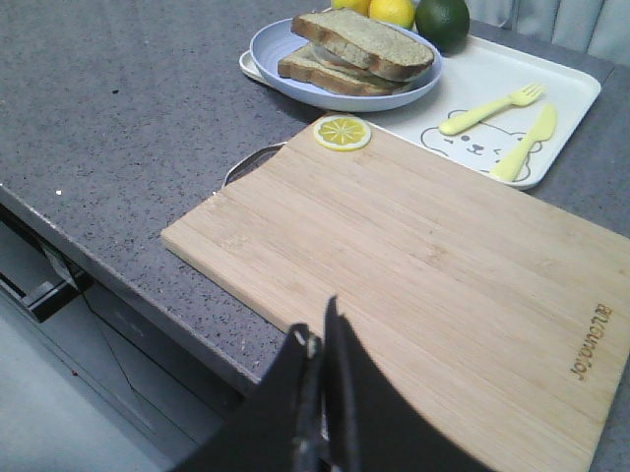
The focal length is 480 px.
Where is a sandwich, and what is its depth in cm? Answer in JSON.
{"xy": [355, 54], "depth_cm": 50.4}
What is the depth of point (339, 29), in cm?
52.1
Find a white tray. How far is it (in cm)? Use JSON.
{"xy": [486, 71], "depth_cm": 61.5}
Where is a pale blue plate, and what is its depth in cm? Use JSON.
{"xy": [274, 41], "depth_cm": 59.8}
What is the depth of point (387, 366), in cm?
31.5
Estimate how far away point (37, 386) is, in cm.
119.4
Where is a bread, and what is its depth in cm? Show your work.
Location: (302, 66)
Edges: (286, 57), (399, 92)
Span in the image = sqrt((399 - 286)**2 + (92 - 57)**2) = 118 px
Physical span ~ 13.6 cm
Depth = focal length * physical span / span in the image = 480 * 13.6 / 118 = 55.3 cm
